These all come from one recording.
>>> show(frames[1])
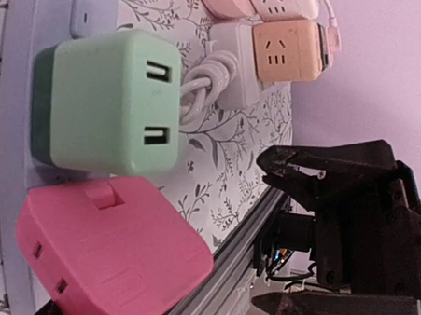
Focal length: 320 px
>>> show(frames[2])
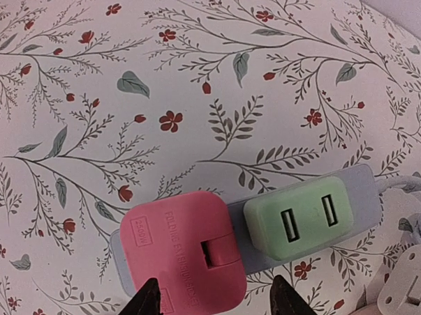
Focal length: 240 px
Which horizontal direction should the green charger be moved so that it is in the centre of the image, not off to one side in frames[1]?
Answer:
right
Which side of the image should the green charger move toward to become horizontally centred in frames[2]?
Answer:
left
